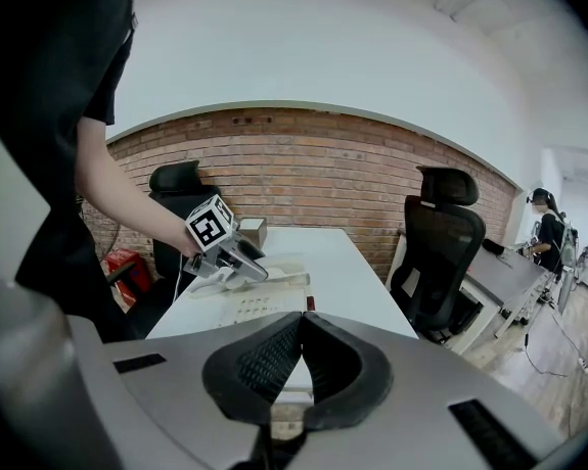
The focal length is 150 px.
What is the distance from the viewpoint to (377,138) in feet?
2.62

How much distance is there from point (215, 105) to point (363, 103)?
2.548 ft

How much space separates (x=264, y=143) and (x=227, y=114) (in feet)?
0.97

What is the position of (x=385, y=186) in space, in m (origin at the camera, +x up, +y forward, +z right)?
(0.324, 0.905, 0.598)

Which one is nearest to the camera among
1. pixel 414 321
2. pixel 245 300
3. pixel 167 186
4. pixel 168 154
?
pixel 245 300

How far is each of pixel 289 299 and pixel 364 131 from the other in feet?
3.29

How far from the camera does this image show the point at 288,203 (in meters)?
0.94

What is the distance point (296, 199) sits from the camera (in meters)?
0.93

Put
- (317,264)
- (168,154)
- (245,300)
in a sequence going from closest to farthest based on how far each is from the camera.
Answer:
(245,300), (317,264), (168,154)

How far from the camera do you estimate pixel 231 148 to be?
82.2 centimetres

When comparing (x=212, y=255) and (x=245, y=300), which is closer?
(x=212, y=255)

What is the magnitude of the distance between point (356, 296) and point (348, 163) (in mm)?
776

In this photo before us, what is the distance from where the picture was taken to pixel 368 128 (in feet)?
2.55

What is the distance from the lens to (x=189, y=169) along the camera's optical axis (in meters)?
0.72

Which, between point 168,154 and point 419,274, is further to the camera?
point 168,154

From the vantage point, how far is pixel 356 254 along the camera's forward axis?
25.10 inches

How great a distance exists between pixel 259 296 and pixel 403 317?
36.9 centimetres

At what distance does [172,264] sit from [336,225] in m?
1.10

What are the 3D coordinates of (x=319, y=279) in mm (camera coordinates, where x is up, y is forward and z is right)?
(-145, 489, 83)

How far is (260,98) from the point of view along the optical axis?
0.62m

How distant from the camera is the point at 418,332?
685 millimetres

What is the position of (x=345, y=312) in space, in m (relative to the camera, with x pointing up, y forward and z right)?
(-0.197, 0.357, 0.129)

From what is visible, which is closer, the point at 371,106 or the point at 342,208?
the point at 371,106
